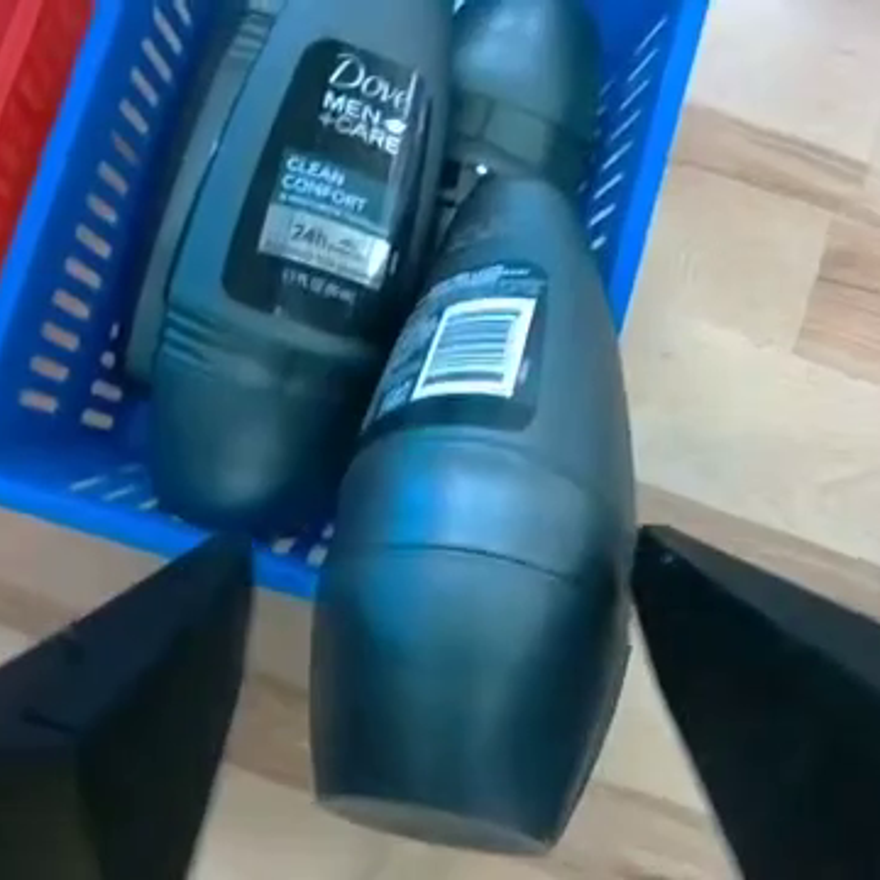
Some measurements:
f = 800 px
Query: The grey bottle near x=475, y=492: how far above or below the gripper axis, as the wrist camera sees it? (Unit: millimetres) No need to be exact. Use signs: + is down.
Result: -17
Query: what depth is the grey bottle near x=475, y=492 at
(Unit: millimetres) No need to be exact.
Result: 94
